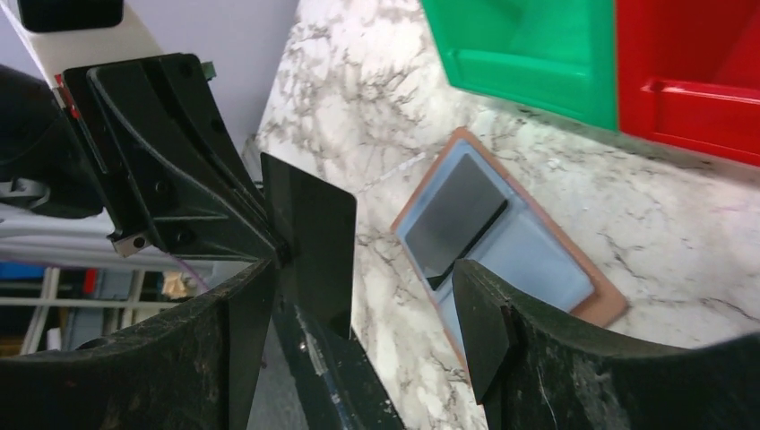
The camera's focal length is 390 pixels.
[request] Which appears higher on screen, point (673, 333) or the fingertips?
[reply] The fingertips
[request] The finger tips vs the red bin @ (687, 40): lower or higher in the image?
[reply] Lower
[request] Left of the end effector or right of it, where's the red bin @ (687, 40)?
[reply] Right
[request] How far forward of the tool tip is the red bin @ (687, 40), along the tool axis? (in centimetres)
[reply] 5.7 cm
